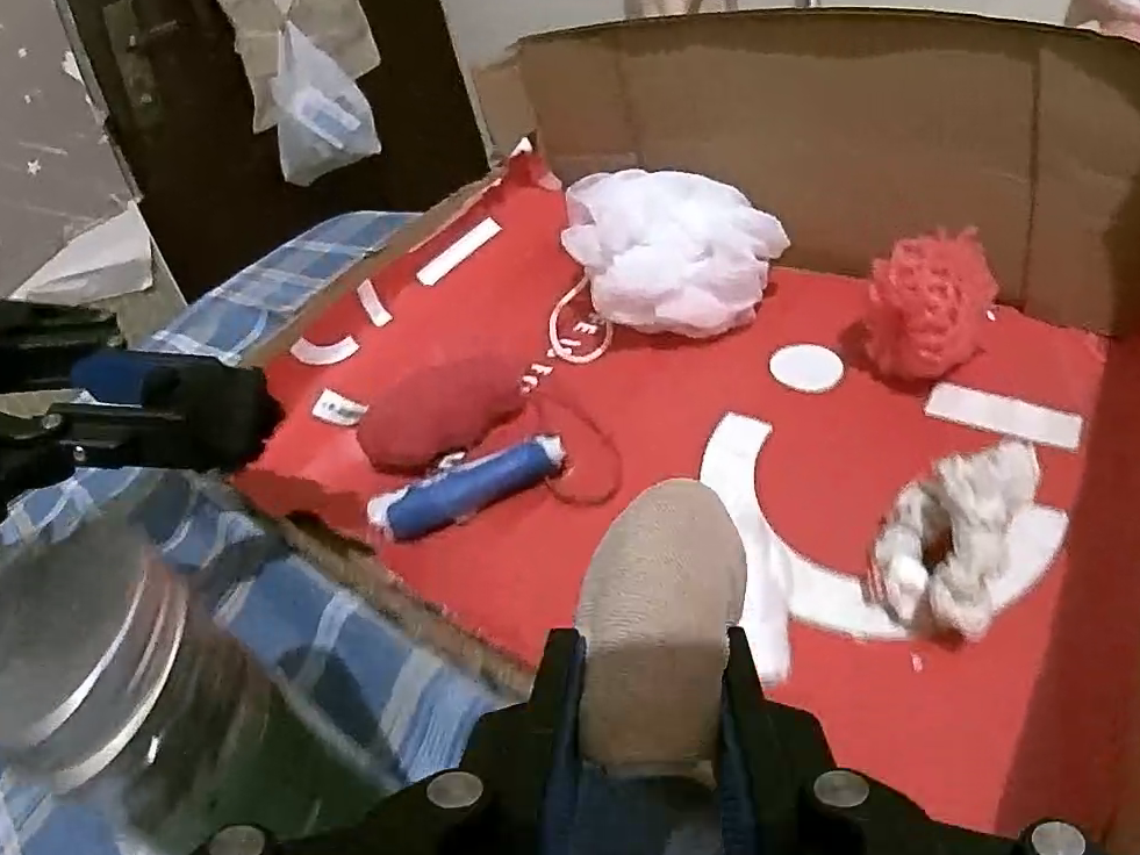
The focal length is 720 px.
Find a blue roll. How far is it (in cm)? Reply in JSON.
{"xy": [474, 489], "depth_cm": 26.6}
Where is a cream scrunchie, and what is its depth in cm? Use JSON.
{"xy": [954, 534], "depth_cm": 18.9}
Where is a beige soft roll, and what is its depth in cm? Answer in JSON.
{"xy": [664, 619], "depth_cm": 10.9}
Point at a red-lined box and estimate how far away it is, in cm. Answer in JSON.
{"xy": [974, 690], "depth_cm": 18.3}
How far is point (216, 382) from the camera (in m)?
0.18
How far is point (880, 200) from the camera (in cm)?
30.7
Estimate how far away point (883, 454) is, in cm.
25.9
